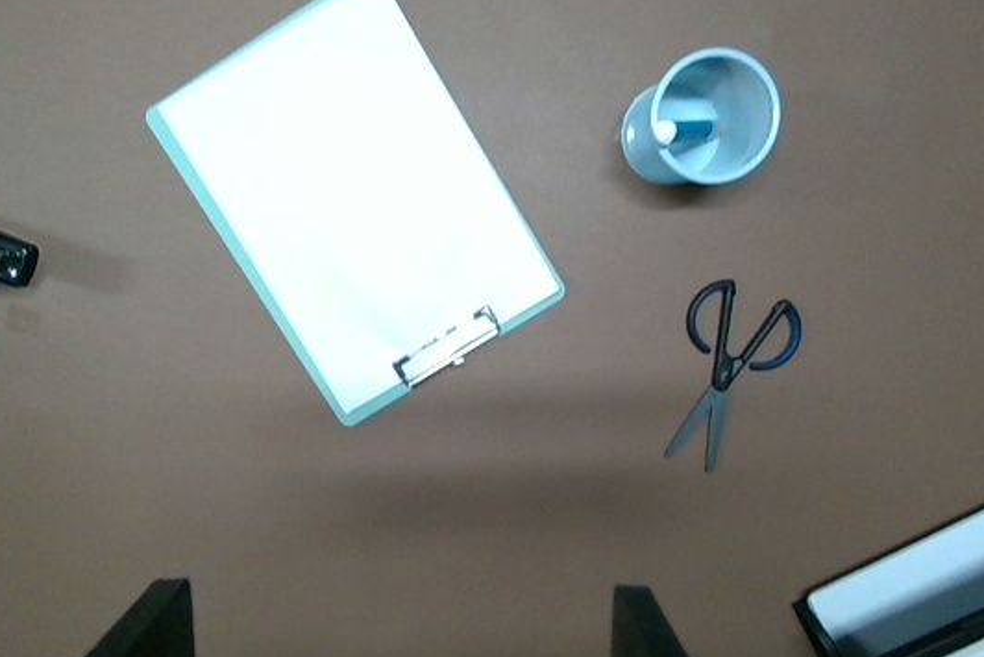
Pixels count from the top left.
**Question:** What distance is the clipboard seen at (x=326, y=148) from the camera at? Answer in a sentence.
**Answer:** That's 58.6 cm.

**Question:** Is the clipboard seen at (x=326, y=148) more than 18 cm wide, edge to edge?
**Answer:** Yes

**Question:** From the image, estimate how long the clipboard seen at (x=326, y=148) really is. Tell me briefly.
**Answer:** Maybe 31.0 cm.

